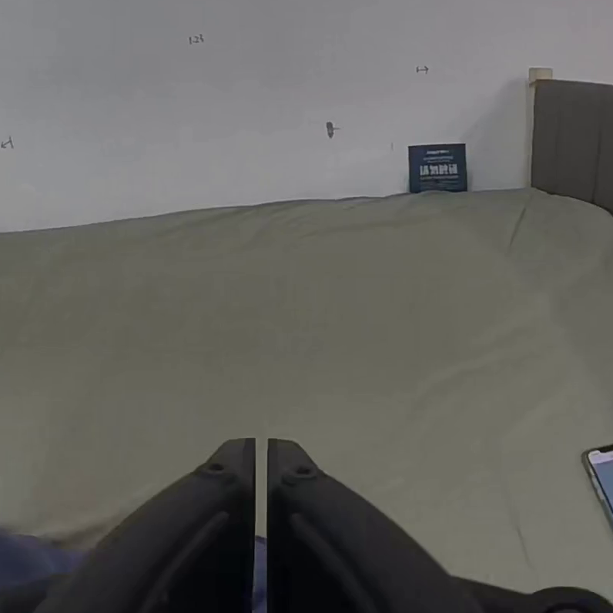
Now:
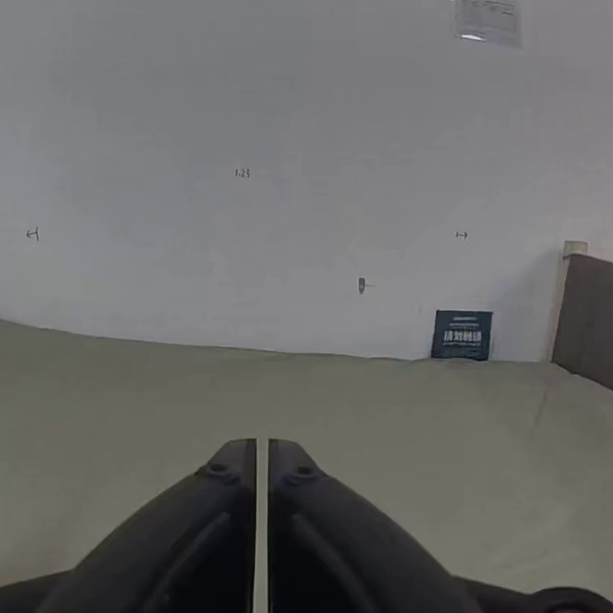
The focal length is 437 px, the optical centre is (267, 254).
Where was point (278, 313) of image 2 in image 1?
[252, 168]
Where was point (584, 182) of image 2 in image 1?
[542, 13]
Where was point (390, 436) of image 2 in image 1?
[367, 253]
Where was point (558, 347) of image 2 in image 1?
[535, 171]
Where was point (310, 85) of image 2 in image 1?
out of view
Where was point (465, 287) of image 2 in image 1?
[433, 121]
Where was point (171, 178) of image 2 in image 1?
[127, 58]
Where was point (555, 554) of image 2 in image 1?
[541, 340]
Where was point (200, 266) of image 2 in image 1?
[169, 136]
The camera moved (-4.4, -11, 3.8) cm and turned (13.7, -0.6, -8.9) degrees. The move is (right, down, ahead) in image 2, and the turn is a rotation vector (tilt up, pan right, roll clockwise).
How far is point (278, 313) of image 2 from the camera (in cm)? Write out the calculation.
In image 1: (252, 168)
Lens distortion: small
Without the rotation = (252, 168) rotated by (-13.7, 0.6, 8.9) degrees = (262, 272)
Disparity in y = 272 - 313 = -41 px
Pixels from centre = 272 - 254 = 18 px
Depth = (focal length × move down - pixels from centre × move ahead) / disparity = (437 × (-11) - 18 × 3.8) / (-41) = (-4807 - 68.4) / (-41) = -4875.4 / (-41) = 118.9 cm
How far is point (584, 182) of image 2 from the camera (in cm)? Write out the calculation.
In image 1: (542, 13)
Lens distortion: too large to triangulate
Estimated depth ≈ 107.6 cm
